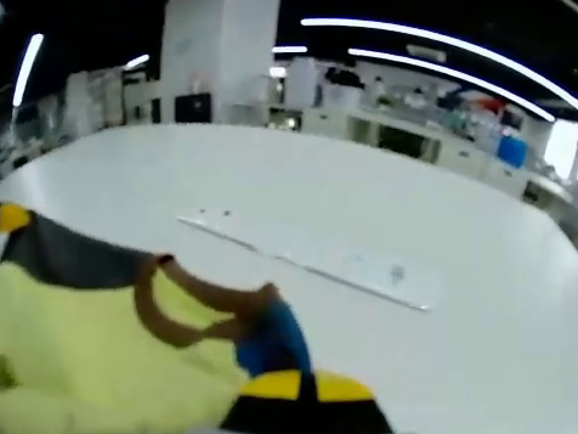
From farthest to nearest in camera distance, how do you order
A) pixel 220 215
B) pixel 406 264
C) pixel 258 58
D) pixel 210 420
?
pixel 258 58 > pixel 220 215 > pixel 406 264 > pixel 210 420

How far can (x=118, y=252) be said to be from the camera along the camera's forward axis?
7.96 inches

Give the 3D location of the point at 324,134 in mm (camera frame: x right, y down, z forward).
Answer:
(298, -718, 2108)

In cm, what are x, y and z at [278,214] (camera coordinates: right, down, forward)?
(-1.3, -0.3, 31.8)

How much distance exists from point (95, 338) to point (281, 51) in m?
6.453

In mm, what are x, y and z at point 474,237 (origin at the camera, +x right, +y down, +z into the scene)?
(274, 21, 307)

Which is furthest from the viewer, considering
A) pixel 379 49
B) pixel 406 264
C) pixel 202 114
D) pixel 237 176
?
pixel 379 49

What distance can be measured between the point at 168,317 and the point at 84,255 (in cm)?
13.6

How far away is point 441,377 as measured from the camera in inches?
4.99

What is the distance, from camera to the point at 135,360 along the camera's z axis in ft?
0.399

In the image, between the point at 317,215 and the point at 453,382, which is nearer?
the point at 453,382

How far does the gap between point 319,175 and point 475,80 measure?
6708 millimetres

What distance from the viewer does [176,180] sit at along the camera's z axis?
41.8 centimetres

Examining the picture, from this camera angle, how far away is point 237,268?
22.4 centimetres

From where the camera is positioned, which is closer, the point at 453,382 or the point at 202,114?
the point at 453,382

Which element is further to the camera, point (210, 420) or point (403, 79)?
point (403, 79)

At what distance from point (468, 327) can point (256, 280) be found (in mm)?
192

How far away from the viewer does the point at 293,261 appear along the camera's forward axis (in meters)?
0.236

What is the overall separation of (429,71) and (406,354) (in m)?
6.847

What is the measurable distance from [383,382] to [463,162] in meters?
2.061

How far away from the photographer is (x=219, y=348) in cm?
12.6

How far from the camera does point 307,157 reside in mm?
573

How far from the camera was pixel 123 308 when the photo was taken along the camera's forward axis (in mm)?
160
